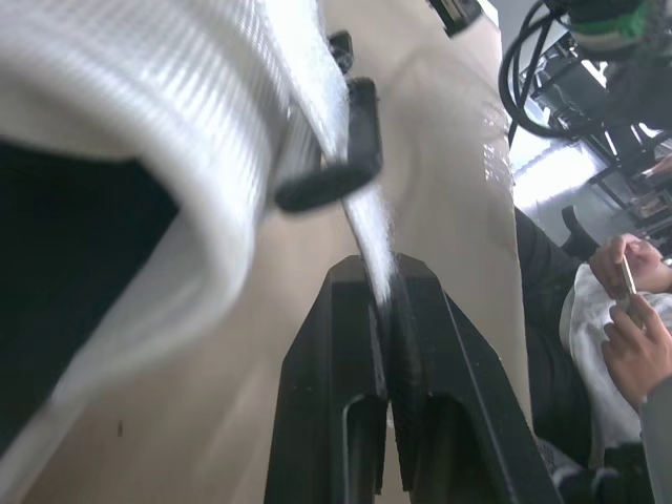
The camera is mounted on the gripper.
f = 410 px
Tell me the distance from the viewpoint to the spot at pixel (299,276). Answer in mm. 129
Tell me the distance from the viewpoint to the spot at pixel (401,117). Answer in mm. 241
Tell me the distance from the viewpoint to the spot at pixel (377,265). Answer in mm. 73
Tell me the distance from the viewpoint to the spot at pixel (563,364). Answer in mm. 776
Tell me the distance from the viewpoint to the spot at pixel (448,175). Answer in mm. 235
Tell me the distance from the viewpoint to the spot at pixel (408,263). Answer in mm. 81
